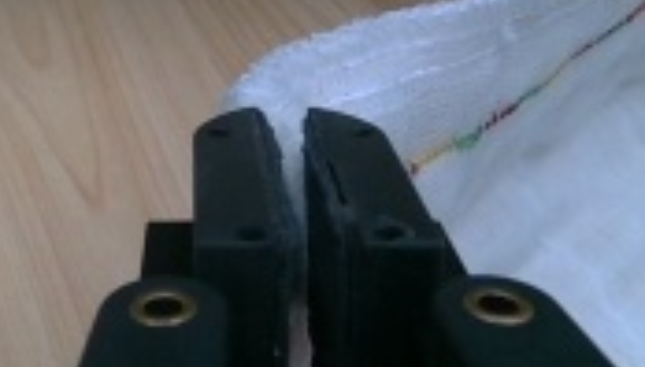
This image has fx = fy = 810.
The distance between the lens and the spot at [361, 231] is 8.0 centimetres.
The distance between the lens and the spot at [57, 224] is 19.7 centimetres.
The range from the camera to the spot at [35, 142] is 20.8 centimetres.
